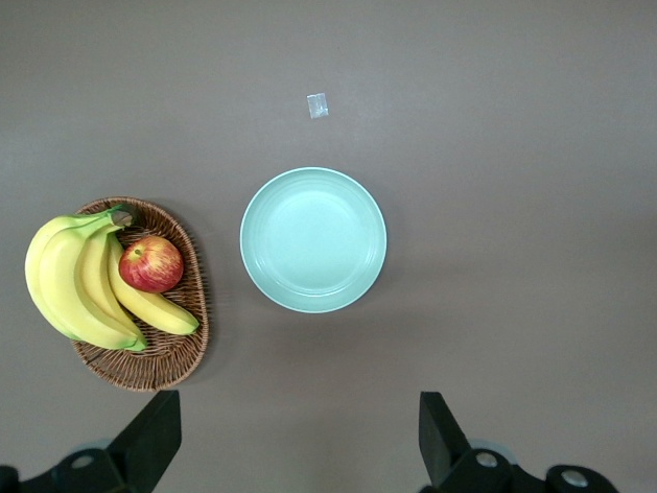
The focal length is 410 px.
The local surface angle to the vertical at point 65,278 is 44 degrees.
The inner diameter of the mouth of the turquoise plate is 18.6 centimeters.
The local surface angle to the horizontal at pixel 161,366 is 33 degrees.
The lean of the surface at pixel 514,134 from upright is 90 degrees.
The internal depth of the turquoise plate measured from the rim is 1.9 centimeters.
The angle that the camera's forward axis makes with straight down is 9 degrees.
